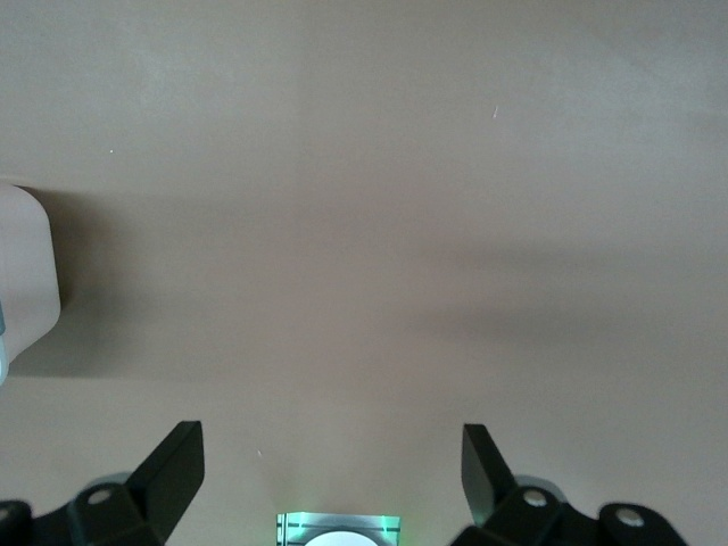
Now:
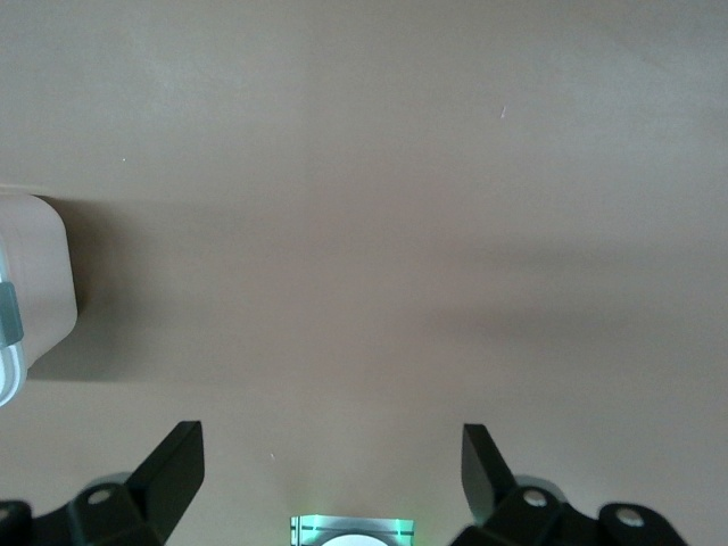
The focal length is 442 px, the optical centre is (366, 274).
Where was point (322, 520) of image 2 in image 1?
[308, 517]
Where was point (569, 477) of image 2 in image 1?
[553, 473]
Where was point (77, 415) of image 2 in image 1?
[59, 412]
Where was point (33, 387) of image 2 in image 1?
[14, 383]
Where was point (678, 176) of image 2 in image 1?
[663, 179]
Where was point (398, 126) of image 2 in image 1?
[391, 124]
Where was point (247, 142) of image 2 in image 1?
[238, 136]
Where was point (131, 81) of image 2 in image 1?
[119, 71]
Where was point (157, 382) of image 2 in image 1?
[143, 379]
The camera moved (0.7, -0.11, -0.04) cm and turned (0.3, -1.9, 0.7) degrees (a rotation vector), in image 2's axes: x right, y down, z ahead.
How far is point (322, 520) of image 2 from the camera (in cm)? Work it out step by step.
Match in image 1: (308, 517)
Lens distortion: small
Corrected for the turn = (308, 517) rotated by (-0.3, 1.9, -0.7) degrees = (326, 520)
Parallax in x = 326 - 322 = 4 px, too small to triangulate
Estimated depth ≈ 69.1 cm
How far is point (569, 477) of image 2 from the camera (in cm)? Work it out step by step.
Match in image 1: (553, 473)
Lens distortion: small
Corrected for the turn = (553, 473) rotated by (-0.3, 1.9, -0.7) degrees = (573, 476)
Parallax in x = 573 - 569 = 4 px, too small to triangulate
Estimated depth ≈ 66.5 cm
